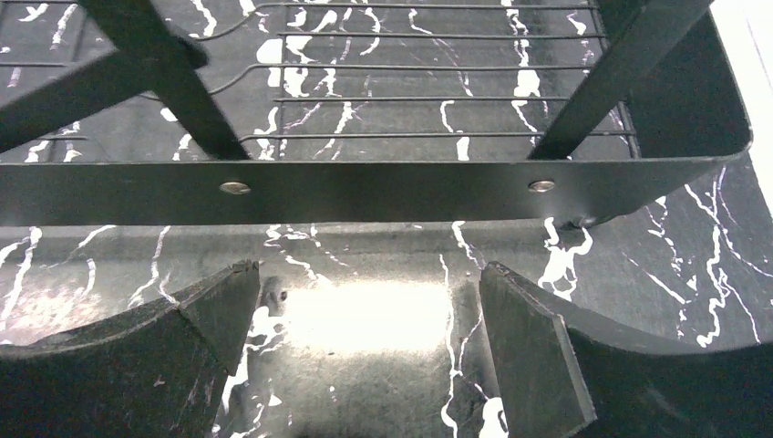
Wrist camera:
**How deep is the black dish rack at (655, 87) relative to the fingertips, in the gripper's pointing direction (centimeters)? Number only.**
5.7

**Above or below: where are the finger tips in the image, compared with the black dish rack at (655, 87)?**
below

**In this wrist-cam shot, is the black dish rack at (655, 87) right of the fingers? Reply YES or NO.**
YES

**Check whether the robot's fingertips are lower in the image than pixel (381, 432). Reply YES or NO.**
NO

